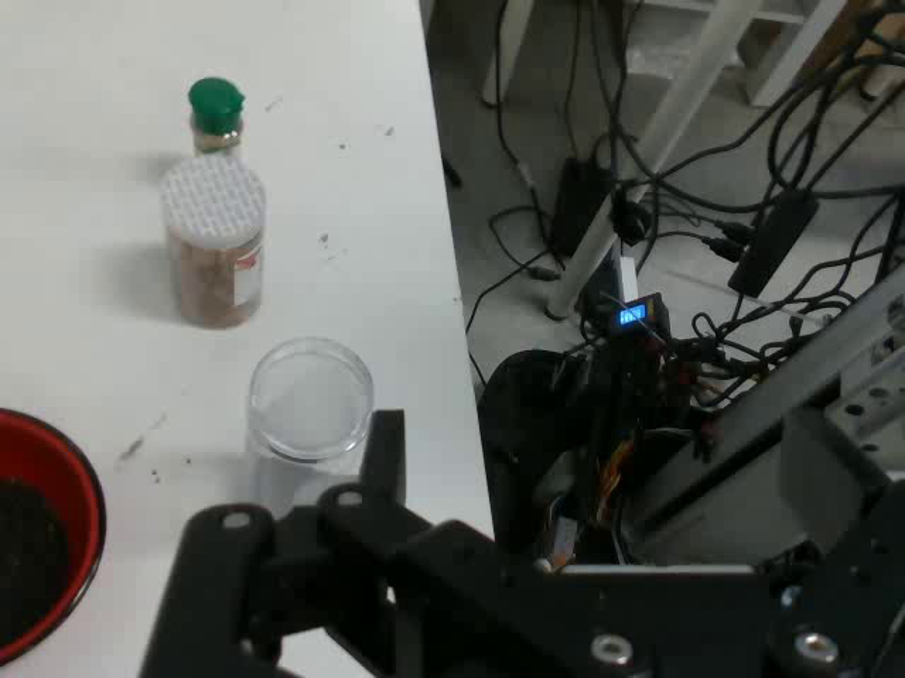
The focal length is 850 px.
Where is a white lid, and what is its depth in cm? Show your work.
Position in the image: (212, 197)
Endpoints: (161, 201), (265, 201)
Apparent size = 265 - 161 = 104 px
Physical size ≈ 6.2 cm
Distance = focal length * physical size / apparent size = 850 * 6.2 / 104 = 50.7 cm
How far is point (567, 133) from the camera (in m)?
1.586
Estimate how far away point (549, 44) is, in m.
1.693
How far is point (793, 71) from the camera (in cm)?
167.4
